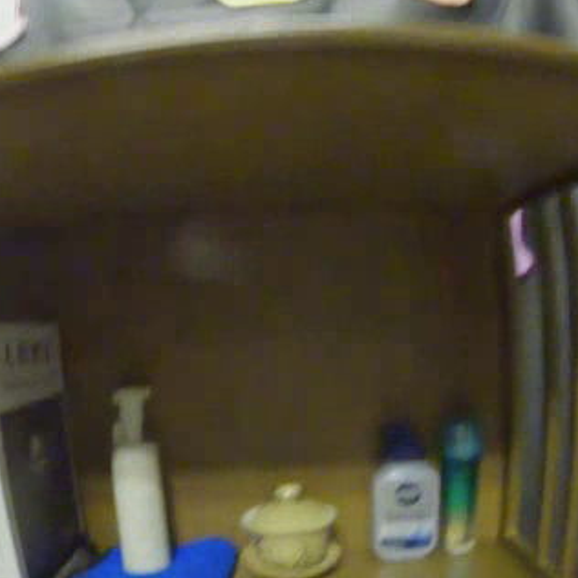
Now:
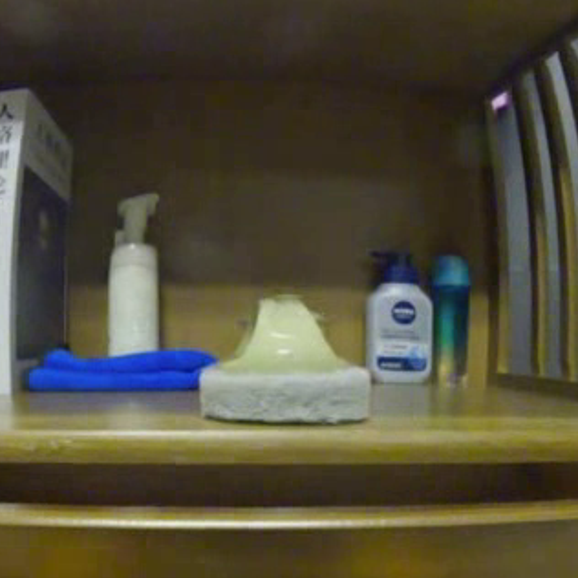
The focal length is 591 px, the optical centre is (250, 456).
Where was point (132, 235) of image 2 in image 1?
[130, 432]
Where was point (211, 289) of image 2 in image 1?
[216, 474]
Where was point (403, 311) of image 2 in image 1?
[408, 493]
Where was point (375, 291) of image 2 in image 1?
[380, 471]
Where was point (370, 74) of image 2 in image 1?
[368, 208]
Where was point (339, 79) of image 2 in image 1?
[334, 214]
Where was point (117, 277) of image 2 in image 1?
[120, 485]
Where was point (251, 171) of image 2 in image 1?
[246, 340]
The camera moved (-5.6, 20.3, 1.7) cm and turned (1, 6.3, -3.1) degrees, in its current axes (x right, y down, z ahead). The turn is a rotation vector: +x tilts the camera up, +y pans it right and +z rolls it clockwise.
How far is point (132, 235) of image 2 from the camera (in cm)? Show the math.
Match in image 1: (130, 432)
Lens distortion: too large to triangulate
Depth ≈ 49.1 cm
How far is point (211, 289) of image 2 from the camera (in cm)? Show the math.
Match in image 1: (216, 474)
Lens distortion: too large to triangulate
Depth ≈ 53.1 cm
